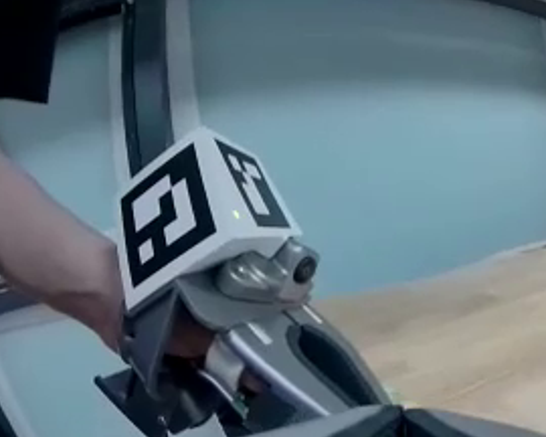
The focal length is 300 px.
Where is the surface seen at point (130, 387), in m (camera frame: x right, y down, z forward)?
(-0.090, 0.094, 0.173)

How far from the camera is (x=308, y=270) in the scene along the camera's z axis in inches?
7.11

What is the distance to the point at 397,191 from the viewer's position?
101.1cm

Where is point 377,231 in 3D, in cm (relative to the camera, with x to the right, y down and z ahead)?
(35.1, 4.1, 101.6)

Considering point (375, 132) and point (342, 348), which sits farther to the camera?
point (375, 132)

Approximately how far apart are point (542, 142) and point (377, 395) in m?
1.49

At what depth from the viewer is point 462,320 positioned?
1.206 ft

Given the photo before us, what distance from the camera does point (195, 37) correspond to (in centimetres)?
99.1

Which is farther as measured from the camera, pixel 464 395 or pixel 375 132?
pixel 375 132

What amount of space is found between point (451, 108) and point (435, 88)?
100mm

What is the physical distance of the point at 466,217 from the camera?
101.6 centimetres

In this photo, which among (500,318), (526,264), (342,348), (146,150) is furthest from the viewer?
(146,150)

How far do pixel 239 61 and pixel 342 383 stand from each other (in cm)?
103.9

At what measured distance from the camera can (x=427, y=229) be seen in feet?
3.33

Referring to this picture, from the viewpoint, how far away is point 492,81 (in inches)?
39.45

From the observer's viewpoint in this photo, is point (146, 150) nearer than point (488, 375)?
No

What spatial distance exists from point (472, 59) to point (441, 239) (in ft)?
2.48

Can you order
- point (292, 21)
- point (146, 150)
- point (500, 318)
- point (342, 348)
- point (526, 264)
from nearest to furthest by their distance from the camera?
point (342, 348) → point (500, 318) → point (526, 264) → point (146, 150) → point (292, 21)

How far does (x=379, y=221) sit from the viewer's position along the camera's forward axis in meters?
1.01

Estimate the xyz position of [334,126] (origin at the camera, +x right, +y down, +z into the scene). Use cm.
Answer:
(18.9, -30.7, 100.4)

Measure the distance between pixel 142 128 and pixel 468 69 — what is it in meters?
1.15

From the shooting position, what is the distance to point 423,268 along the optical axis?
1019mm

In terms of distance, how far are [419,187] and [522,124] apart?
0.61m
